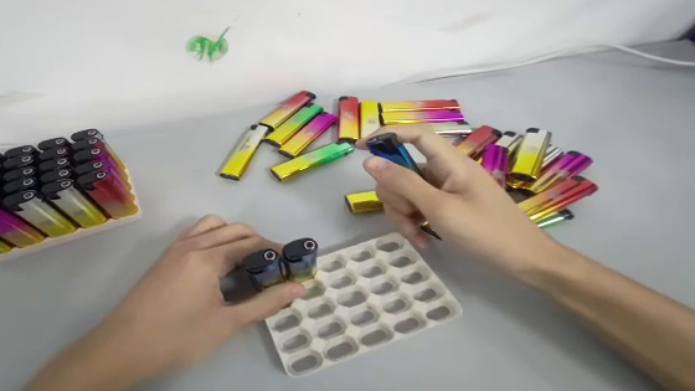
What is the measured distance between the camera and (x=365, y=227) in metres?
0.341

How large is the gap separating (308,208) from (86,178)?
6.78 inches

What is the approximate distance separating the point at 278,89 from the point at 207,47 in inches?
4.16

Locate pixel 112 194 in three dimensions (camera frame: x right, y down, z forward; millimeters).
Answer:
(-171, 2, 272)

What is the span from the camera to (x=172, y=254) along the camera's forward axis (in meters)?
0.253

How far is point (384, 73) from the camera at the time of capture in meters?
0.431

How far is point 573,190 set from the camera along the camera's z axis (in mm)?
360

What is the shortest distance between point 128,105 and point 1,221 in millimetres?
202

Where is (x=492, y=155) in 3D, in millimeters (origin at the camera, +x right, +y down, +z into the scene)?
(124, -50, 376)

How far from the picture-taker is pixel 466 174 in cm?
25.9

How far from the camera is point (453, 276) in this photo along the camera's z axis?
1.061 feet

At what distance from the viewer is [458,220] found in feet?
0.805

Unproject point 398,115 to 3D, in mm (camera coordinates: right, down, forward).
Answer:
(52, -110, 412)

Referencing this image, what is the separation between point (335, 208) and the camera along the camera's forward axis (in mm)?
343

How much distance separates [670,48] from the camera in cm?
57.4
